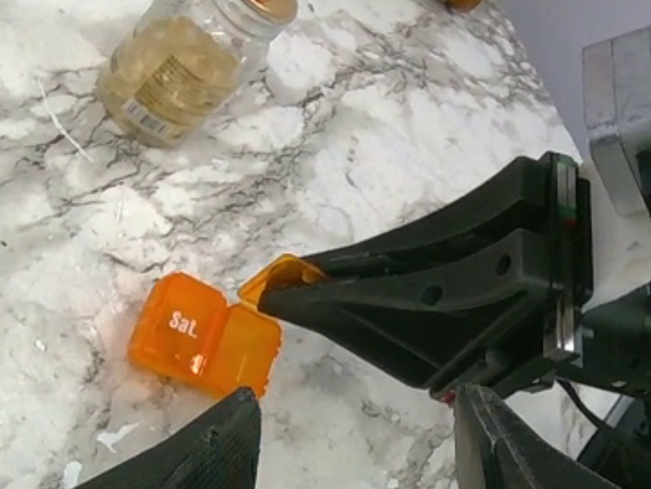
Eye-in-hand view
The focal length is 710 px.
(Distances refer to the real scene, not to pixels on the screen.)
Q: Could you work out the distance between the spot at pixel x=268, y=162 and the spot at pixel x=261, y=484? Reply in plain English.
A: The spot at pixel x=268, y=162 and the spot at pixel x=261, y=484 sit about 17.9 centimeters from each other.
Q: What's the depth to the box @ x=178, y=329? Reply in plain English.
A: The range from the camera to the box @ x=178, y=329 is 28.7 centimeters.
Q: Quick one: depth of the spot at pixel x=520, y=243? Reply in plain English.
A: The camera sees the spot at pixel x=520, y=243 at a depth of 22.3 centimeters.
Q: From where this photo was taken, how far away is the spot at pixel x=268, y=162? Reply in plain English.
A: The estimated depth of the spot at pixel x=268, y=162 from the camera is 40.3 centimeters.
Q: Range to the spot at pixel x=473, y=92? Reply in plain English.
A: The spot at pixel x=473, y=92 lies at roughly 62.6 centimeters from the camera.
Q: Is the distance from the camera to the spot at pixel x=261, y=484 greater than the distance to the spot at pixel x=373, y=462?
A: no
